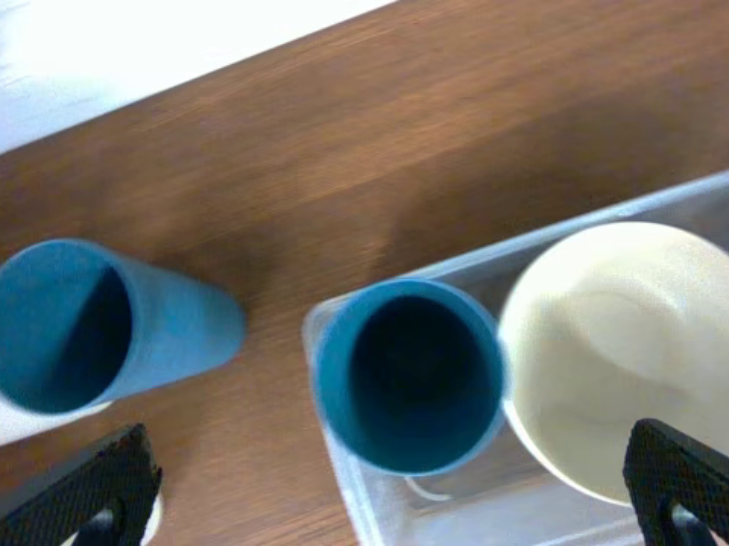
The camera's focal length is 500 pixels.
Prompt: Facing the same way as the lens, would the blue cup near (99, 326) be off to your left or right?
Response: left

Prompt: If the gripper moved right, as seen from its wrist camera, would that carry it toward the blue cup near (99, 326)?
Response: no

